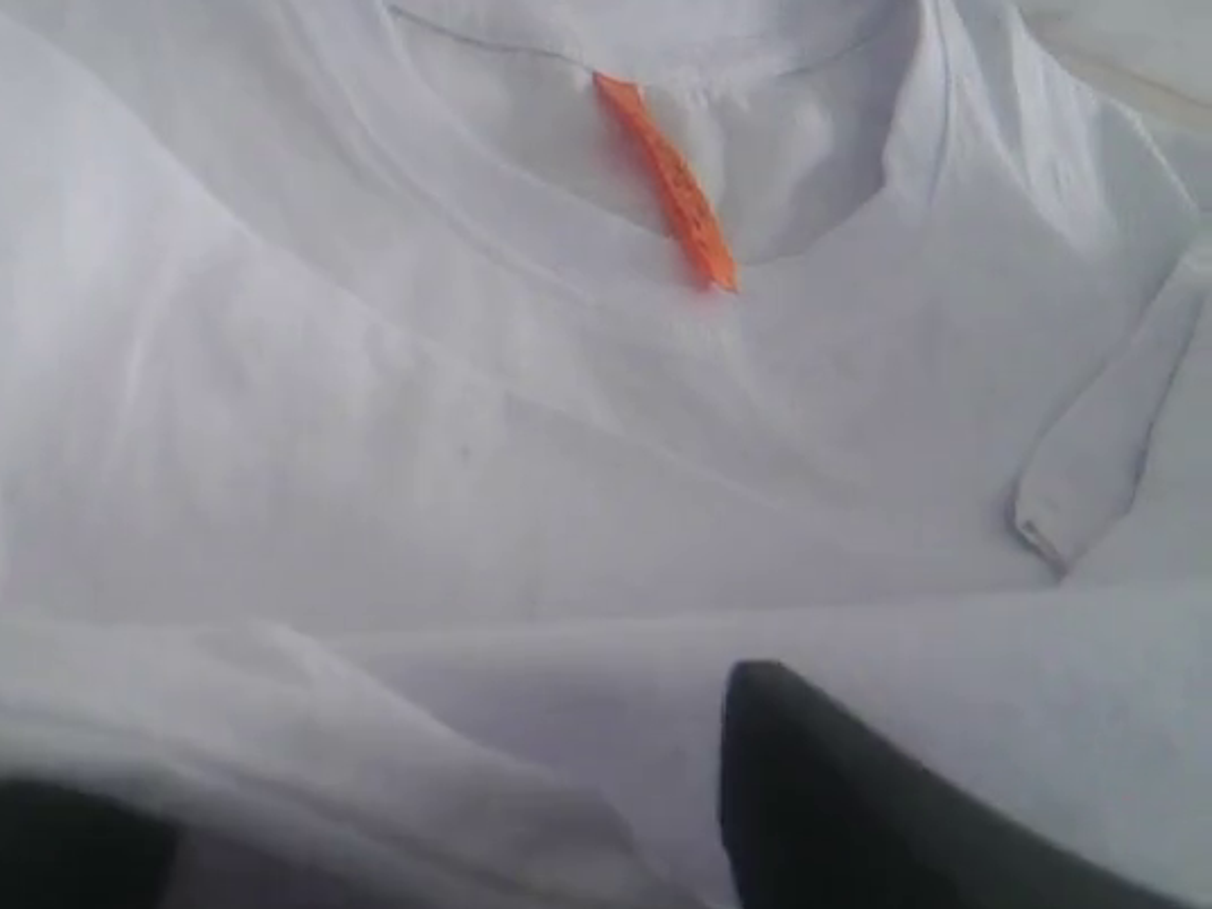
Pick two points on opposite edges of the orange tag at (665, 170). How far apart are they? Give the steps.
True size ≈ 5.1 cm
Edge pixels: (617, 79), (730, 290)
Size in the image = √((730 - 617)² + (290 - 79)²) = 239 px
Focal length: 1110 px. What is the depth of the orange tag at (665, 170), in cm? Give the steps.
Depth = focal length × true size / size in the image = 1110 × 5.1 / 239 = 23.7 cm
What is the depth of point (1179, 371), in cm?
29.7
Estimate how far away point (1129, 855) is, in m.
0.220
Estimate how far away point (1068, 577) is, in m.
0.241
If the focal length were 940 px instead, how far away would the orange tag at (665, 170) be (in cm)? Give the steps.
Depth = focal length × true size / size in the image = 940 × 5.1 / 239 = 20.1 cm
